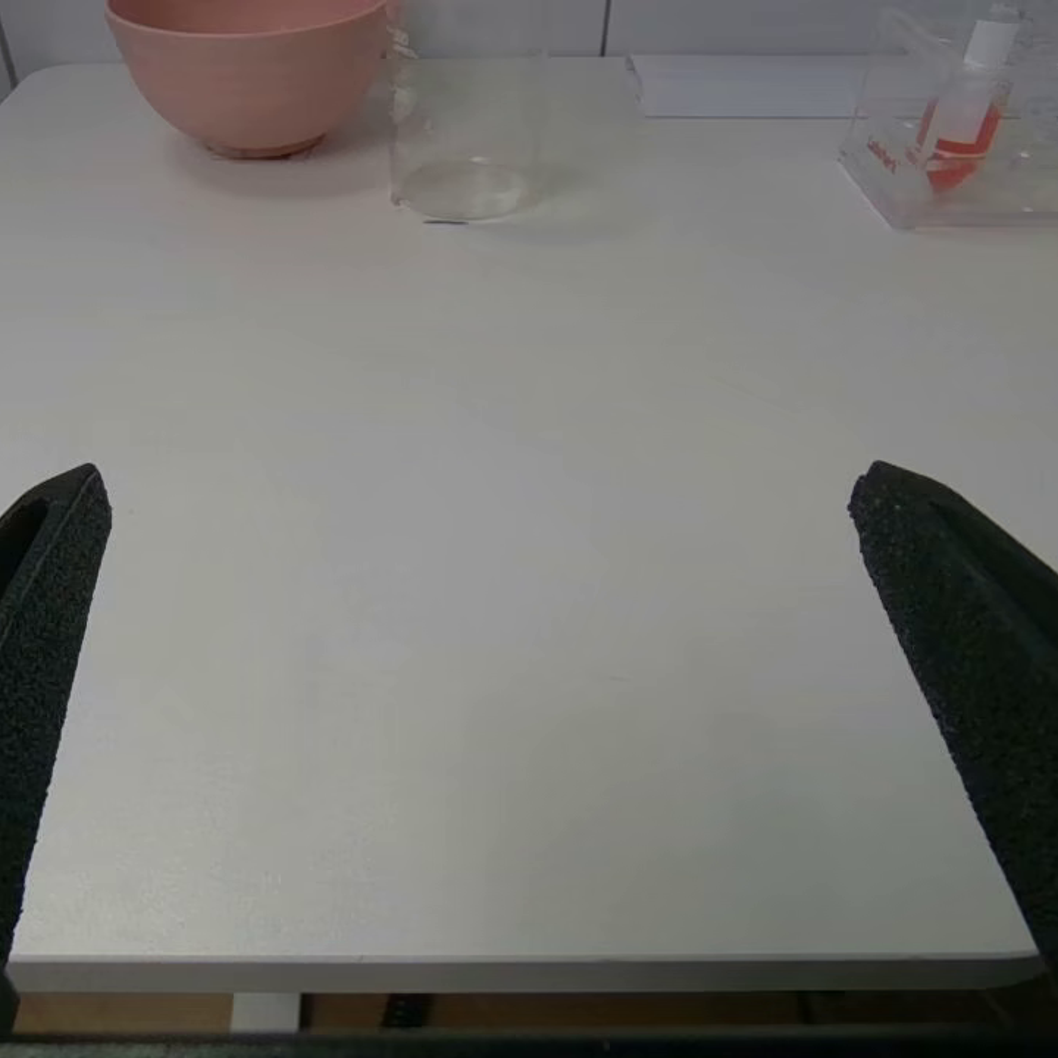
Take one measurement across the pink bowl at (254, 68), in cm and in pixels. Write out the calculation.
Real span ≈ 12.2 cm
Edge pixels: (134, 79), (372, 79)
Apparent span = 372 - 134 = 238 px
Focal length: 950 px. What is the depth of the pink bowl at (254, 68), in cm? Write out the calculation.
Distance = focal length · real span / apparent span = 950 · 12.2 / 238 = 48.7 cm
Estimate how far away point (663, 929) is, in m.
0.213
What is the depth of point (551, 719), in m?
0.254
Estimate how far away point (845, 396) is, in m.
0.349
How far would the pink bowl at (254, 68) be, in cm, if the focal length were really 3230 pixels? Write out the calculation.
Distance = focal length · real span / apparent span = 3230 · 12.2 / 238 = 165.6 cm
